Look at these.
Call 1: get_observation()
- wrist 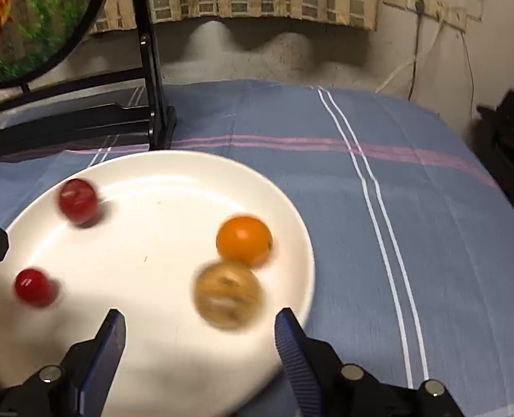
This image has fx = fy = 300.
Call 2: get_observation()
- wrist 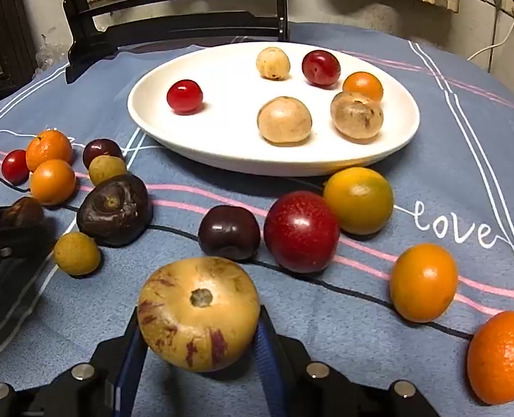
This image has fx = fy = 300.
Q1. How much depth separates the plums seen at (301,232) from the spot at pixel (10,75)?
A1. approximately 87.8 centimeters

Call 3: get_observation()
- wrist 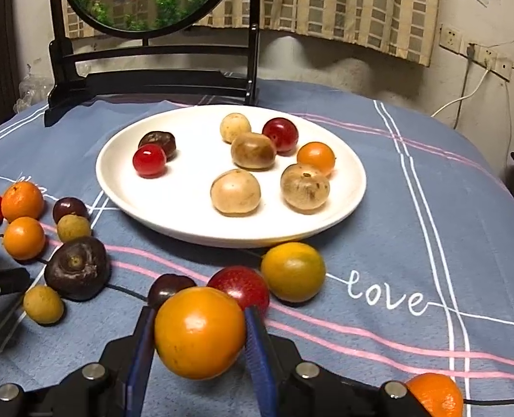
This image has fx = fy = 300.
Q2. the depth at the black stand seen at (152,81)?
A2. approximately 44.1 centimeters

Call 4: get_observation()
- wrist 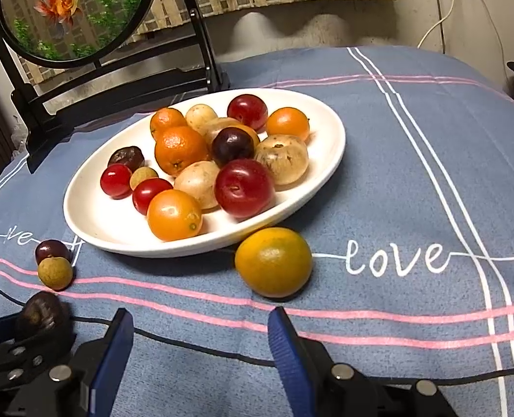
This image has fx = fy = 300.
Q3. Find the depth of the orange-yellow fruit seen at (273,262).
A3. approximately 15.0 centimeters

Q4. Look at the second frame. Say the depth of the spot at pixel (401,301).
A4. approximately 12.4 centimeters

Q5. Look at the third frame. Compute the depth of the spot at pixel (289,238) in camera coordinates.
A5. approximately 19.2 centimeters

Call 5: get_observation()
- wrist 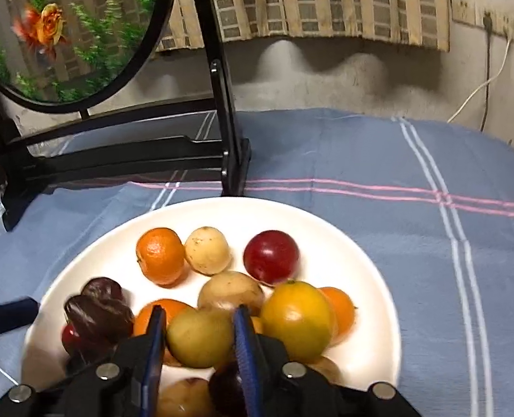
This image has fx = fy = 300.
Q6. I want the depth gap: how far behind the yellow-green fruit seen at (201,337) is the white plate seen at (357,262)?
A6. approximately 9.8 centimeters

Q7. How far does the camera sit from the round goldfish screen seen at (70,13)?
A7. approximately 22.4 centimeters

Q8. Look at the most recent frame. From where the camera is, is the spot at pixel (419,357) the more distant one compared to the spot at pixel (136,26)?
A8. no

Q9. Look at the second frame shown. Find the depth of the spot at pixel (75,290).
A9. approximately 14.3 centimeters

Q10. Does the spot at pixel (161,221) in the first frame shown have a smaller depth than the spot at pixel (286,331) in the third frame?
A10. no

